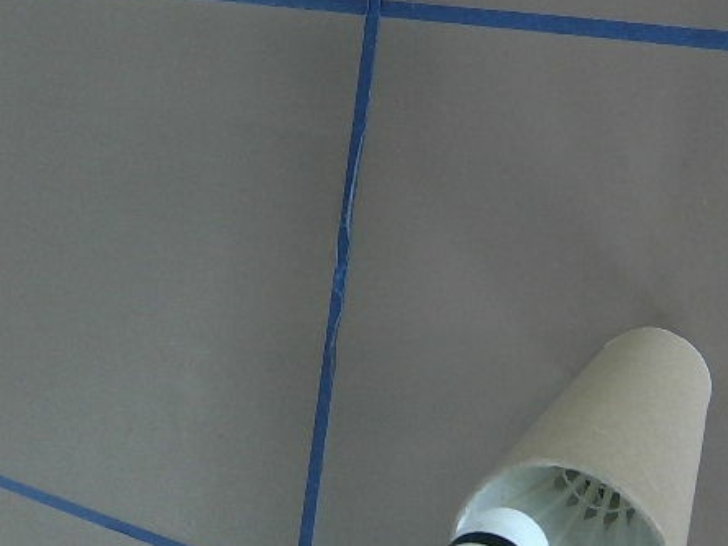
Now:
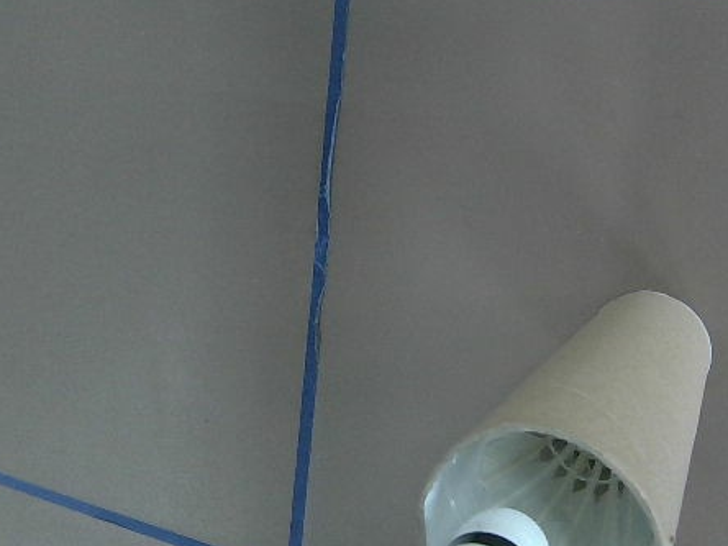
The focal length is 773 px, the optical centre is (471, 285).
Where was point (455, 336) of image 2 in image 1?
[466, 363]
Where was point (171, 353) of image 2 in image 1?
[188, 370]
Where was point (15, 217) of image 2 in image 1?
[39, 233]
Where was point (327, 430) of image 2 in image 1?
[338, 449]
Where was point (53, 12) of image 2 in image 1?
[85, 38]
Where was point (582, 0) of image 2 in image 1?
[598, 52]
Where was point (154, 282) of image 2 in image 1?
[175, 301]
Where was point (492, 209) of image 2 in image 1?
[506, 244]
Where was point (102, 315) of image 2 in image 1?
[121, 331]
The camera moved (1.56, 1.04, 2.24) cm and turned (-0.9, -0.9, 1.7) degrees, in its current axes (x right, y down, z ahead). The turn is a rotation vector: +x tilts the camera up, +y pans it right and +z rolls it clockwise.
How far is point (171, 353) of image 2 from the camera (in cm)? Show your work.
Match in image 1: (188, 370)
Lens distortion: small
Corrected for the turn = (188, 370) rotated by (0.9, 0.9, -1.7) degrees = (205, 365)
Parallax in x = 205 - 171 = 34 px
Pixels from centre = 205 - 471 = -266 px
Depth = (focal length × move right - pixels from centre × move ahead) / parallax = (773 × 1.56 - (-266) × 2.24) / 34 = (1205.88 - (-595.84)) / 34 = 1801.72 / 34 = 53.0 cm
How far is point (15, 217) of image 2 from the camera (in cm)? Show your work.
Match in image 1: (39, 233)
Lens distortion: small
Corrected for the turn = (39, 233) rotated by (0.9, 0.9, -1.7) degrees = (53, 234)
Parallax in x = 53 - 15 = 38 px
Pixels from centre = 53 - 471 = -418 px
Depth = (focal length × move right - pixels from centre × move ahead) / parallax = (773 × 1.56 - (-418) × 2.24) / 38 = (1205.88 - (-936.32)) / 38 = 2142.2 / 38 = 56.4 cm
